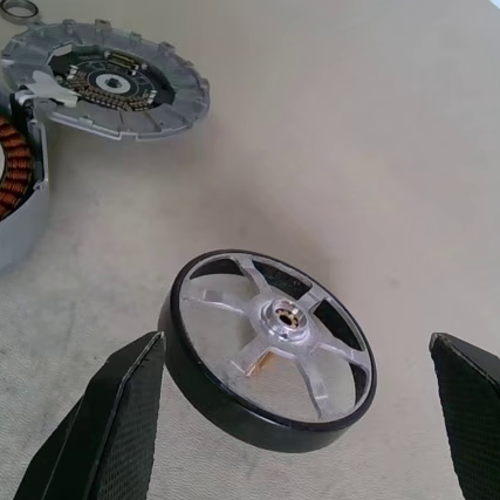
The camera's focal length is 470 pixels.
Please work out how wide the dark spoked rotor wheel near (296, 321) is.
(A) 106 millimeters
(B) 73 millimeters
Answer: B
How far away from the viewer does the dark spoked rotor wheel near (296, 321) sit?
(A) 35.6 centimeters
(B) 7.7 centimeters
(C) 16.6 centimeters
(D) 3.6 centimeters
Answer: C
